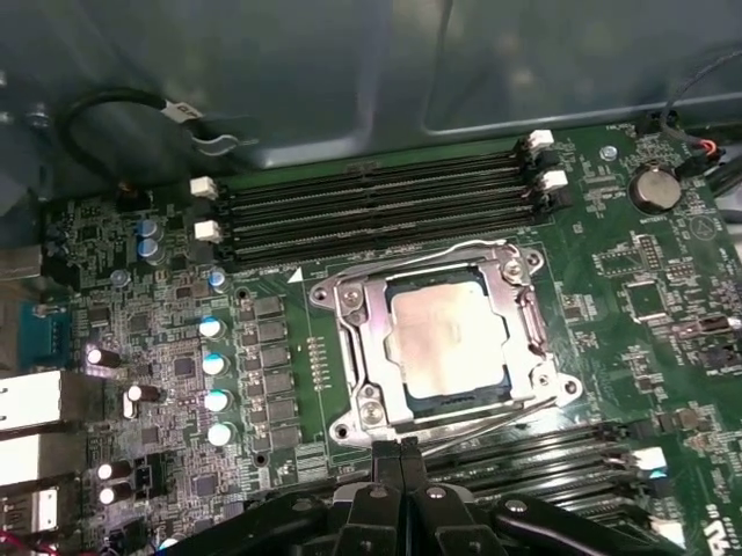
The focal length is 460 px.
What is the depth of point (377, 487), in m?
0.113
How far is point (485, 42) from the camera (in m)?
0.162
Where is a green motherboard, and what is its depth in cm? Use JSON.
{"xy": [626, 248], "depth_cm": 20.6}
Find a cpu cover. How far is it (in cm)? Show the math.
Location: (369, 348)
Edge pixels: (421, 256), (461, 437)
Apparent size = √((461 - 421)² + (437 - 256)²) = 185 px
Actual size ≈ 7.5 cm
Depth = focal length × actual size / apparent size = 460 × 7.5 / 185 = 18.6 cm
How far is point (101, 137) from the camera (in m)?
0.169
